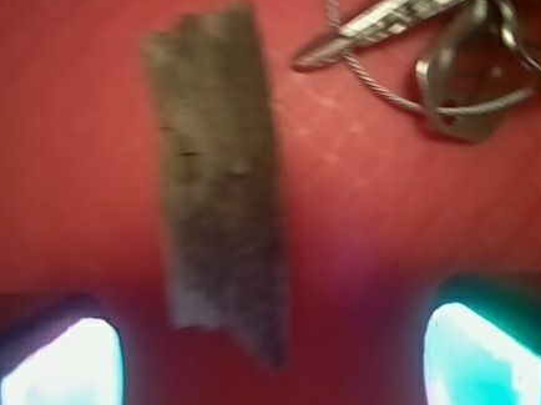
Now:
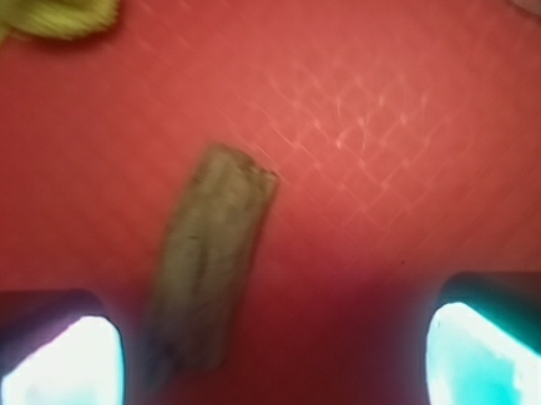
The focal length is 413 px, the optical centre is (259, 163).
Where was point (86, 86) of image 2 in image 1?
out of view
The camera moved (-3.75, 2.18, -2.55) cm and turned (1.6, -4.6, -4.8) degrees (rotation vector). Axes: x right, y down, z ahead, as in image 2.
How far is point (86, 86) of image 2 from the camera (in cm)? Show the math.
Match in image 1: out of view, so can't triangulate
Depth by eye ≈ 11.9 cm
